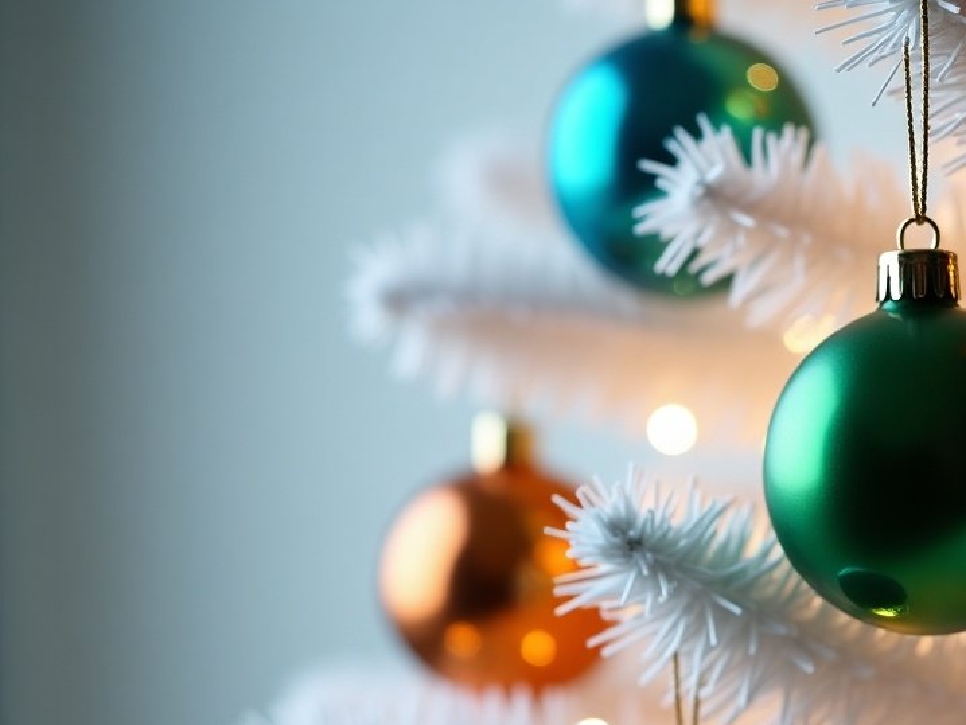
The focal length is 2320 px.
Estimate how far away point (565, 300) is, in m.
0.543
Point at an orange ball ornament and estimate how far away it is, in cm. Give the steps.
Position in the image: (485, 577)
Opposite edges: (463, 476), (513, 685)
Size in the image = √((513 - 463)² + (685 - 476)²) = 215 px
True size ≈ 5.2 cm
Depth = focal length · true size / size in the image = 2320 · 5.2 / 215 = 56.1 cm
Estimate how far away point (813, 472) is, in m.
0.388
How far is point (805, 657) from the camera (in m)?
0.429
